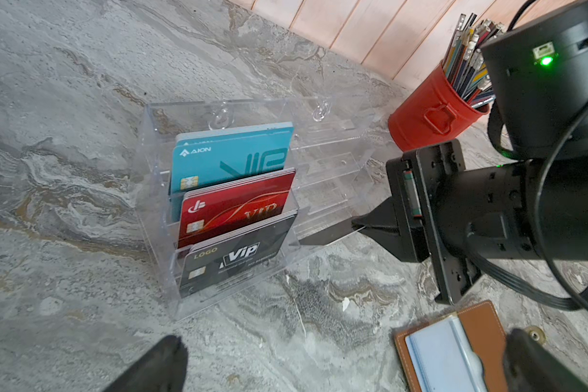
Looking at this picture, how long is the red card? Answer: 3.2in
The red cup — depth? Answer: 17.7in
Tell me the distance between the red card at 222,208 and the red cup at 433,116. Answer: 12.7in
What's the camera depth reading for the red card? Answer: 8.7in
